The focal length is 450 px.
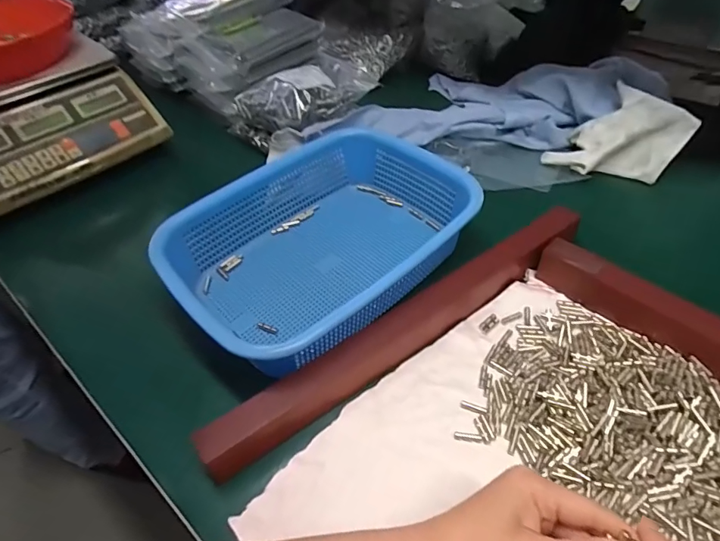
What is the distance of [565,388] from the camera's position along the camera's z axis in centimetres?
35.6

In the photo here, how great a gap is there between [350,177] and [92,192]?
1.158 feet

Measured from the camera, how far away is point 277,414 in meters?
0.34

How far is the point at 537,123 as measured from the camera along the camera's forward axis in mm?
577

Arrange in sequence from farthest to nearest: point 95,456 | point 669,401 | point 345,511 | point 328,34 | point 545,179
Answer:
point 95,456
point 328,34
point 545,179
point 669,401
point 345,511

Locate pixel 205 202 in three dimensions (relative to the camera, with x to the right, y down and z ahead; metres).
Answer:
(-0.151, -0.066, 0.441)

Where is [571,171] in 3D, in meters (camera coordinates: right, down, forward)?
(0.259, -0.120, 0.550)

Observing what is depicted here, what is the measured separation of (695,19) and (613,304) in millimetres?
1566

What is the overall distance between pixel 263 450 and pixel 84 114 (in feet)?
1.68

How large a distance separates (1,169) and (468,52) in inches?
25.83

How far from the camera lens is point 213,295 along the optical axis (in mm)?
451

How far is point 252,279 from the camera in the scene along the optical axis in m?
0.47

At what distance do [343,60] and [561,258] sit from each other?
1.717 feet

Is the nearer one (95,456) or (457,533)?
(457,533)

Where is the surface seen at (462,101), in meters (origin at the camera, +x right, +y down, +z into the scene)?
(0.153, -0.252, 0.676)

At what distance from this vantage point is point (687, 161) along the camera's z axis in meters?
0.60

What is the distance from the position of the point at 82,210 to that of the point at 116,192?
5.2 cm

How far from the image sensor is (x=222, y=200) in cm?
45.6

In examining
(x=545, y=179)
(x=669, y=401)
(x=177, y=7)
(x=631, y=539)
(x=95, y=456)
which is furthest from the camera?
(x=95, y=456)

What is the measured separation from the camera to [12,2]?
0.65m

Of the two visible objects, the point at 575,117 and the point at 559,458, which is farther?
the point at 575,117

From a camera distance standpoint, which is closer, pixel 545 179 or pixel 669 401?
pixel 669 401

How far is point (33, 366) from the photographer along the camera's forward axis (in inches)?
33.57
